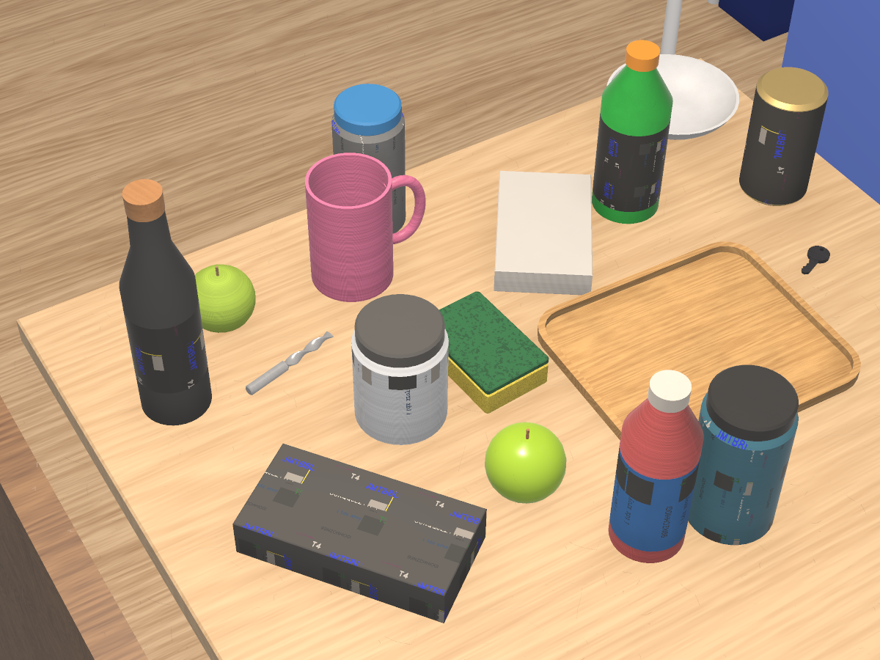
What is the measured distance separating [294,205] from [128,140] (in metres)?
0.376

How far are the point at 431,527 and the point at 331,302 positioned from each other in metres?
0.300

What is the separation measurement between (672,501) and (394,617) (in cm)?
22.7

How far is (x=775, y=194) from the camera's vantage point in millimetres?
1516

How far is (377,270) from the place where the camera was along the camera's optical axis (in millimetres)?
1419

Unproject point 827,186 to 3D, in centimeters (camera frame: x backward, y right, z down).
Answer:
(-155.3, 38.0, -14.1)

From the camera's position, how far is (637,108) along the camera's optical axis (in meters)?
1.421

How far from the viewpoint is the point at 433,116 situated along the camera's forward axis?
10.072 feet

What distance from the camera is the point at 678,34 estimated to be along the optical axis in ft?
10.731

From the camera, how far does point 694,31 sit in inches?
129.08

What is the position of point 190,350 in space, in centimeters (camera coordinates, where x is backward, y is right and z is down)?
(-127.8, -20.2, 1.6)

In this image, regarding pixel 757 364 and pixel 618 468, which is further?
pixel 757 364

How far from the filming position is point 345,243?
1.383m

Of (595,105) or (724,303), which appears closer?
(724,303)

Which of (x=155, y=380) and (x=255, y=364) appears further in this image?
(x=255, y=364)

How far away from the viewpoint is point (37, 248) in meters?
2.798

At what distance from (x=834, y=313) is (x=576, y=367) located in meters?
0.248
